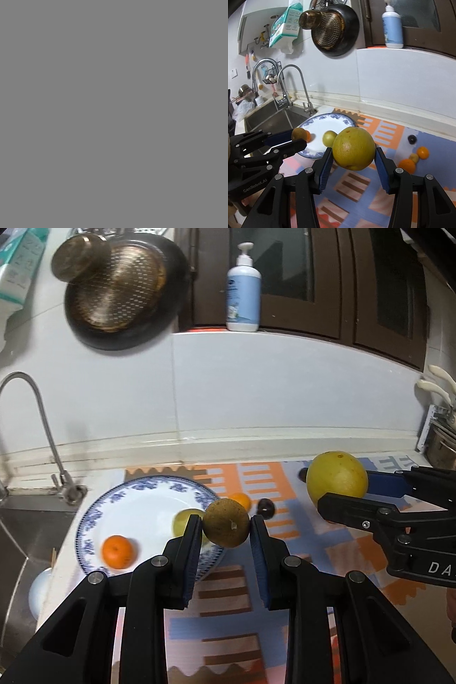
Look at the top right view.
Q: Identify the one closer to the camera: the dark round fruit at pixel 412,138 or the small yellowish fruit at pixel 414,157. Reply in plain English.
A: The nearer to the camera, of the dark round fruit at pixel 412,138 and the small yellowish fruit at pixel 414,157, is the small yellowish fruit.
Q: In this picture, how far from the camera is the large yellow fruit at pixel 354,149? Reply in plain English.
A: Seen from the camera, the large yellow fruit at pixel 354,149 lies at a depth of 10.0 cm.
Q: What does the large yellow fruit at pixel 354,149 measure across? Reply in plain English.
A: The real width of the large yellow fruit at pixel 354,149 is roughly 4.6 cm.
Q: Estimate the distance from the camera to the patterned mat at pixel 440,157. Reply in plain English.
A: The camera is separated from the patterned mat at pixel 440,157 by 21.3 cm.
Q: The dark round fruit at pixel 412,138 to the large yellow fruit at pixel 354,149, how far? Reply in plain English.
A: Measured point to point, the dark round fruit at pixel 412,138 and the large yellow fruit at pixel 354,149 are 23.2 cm apart.
